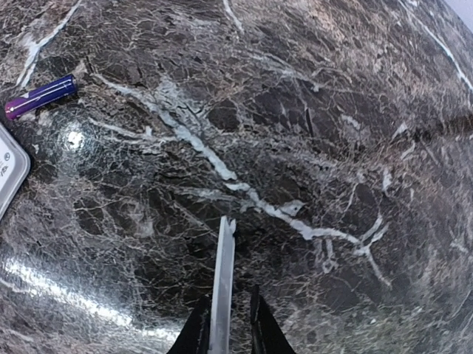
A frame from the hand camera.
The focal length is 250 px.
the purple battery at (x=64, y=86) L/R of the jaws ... Left
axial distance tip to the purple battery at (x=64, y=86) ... 5 cm
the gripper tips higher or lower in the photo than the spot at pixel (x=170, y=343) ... Higher
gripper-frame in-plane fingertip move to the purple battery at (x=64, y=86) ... 8 cm to the left / 8 cm up
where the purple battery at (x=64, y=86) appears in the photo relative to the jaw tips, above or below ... Above
